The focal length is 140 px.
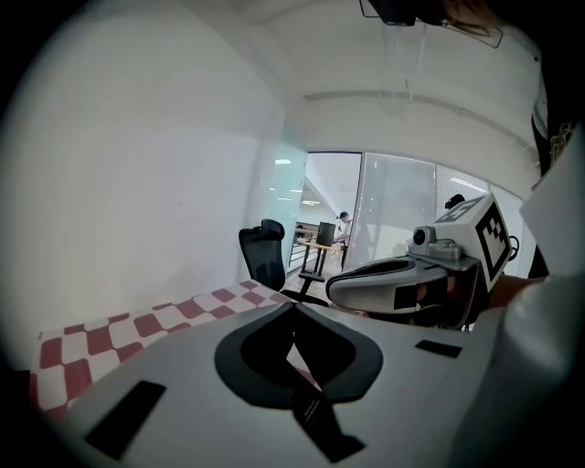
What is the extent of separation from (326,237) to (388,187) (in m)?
1.486

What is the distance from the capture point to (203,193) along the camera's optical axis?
0.876 meters

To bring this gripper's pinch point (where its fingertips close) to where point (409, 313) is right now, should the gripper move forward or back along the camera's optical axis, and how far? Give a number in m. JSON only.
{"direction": "back", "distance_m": 0.020}

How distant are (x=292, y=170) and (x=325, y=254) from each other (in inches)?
76.60

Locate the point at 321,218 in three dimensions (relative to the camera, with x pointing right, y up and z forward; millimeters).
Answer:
(619, 385, 2978)

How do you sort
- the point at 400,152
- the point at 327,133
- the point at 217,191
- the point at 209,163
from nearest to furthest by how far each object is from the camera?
the point at 209,163
the point at 217,191
the point at 400,152
the point at 327,133

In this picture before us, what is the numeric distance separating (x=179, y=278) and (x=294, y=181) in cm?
184.2

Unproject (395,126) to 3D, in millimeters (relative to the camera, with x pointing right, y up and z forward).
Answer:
(1536, 1655, 1461)

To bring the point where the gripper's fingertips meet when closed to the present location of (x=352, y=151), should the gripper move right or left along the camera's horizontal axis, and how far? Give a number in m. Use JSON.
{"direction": "right", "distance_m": 0.893}

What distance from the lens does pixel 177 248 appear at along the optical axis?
2.553ft

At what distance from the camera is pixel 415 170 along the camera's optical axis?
5.000 ft

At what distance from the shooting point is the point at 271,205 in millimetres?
1618

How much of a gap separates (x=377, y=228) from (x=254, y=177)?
70.28 inches

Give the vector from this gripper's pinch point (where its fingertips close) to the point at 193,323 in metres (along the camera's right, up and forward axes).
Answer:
(-0.283, -0.186, 0.184)

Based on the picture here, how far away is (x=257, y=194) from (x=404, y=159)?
2148 mm

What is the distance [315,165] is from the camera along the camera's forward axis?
2239 millimetres

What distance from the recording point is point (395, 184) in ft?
5.512

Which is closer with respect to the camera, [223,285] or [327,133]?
[223,285]

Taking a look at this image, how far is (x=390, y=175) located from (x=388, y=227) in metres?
0.775

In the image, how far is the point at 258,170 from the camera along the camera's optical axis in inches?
51.55

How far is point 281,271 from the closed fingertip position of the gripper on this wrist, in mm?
1212

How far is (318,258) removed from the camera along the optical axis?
329.1 cm

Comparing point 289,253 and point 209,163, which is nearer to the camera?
point 209,163

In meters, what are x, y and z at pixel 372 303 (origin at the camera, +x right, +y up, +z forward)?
(0.068, -0.058, 0.102)

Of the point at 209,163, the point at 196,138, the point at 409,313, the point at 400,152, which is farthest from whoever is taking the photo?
the point at 400,152

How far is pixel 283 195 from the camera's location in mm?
1805

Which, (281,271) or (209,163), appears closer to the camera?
(209,163)
